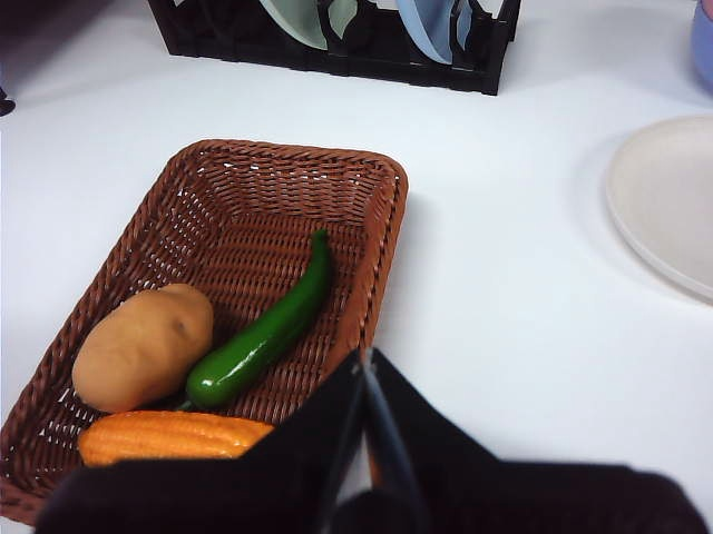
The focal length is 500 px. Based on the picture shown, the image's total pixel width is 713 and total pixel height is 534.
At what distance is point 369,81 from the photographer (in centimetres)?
56.9

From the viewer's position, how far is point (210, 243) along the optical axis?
423 mm

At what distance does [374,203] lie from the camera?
393 millimetres

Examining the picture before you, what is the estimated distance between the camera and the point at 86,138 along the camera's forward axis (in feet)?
1.793

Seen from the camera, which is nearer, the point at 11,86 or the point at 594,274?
the point at 594,274

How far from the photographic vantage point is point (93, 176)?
50.7 centimetres

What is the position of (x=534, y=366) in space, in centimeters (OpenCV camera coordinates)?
(11.7, 7.0, 34.8)

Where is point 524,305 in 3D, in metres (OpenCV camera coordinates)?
(0.119, 0.030, 0.378)

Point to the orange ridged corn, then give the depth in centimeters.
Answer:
(172, 435), 28.3 centimeters

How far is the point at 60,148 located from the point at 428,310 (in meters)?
0.435

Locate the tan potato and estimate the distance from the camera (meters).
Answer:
(144, 347), 0.293 meters

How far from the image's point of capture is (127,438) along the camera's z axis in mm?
283

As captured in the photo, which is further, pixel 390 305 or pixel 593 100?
pixel 593 100

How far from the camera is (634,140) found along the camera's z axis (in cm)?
43.7

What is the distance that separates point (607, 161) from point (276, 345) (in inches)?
13.45

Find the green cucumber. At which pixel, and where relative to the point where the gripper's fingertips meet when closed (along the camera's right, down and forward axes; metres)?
(262, 330), offset (-0.069, 0.013, 0.206)

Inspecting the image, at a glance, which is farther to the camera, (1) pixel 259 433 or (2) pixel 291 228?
(2) pixel 291 228

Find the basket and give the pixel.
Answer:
(222, 188)

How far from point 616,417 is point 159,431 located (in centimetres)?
27.9

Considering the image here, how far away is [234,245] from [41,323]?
0.161 meters

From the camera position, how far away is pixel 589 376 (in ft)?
1.115
